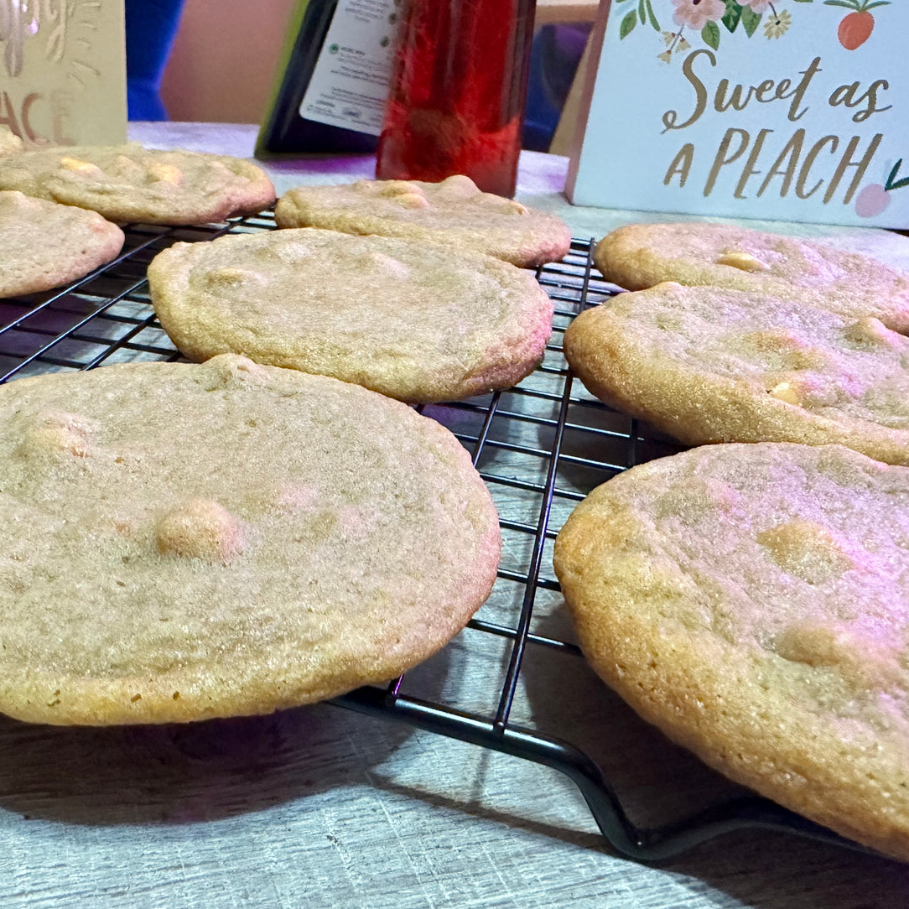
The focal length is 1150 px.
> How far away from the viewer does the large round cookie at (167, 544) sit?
The distance from the camera to the large round cookie at (167, 544) is 140 millimeters.
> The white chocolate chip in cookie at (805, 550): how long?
In real life, the white chocolate chip in cookie at (805, 550) is about 12 millimeters long.
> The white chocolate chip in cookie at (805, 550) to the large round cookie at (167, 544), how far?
In the real scene, the white chocolate chip in cookie at (805, 550) and the large round cookie at (167, 544) are separated by 79 millimeters, point to point.
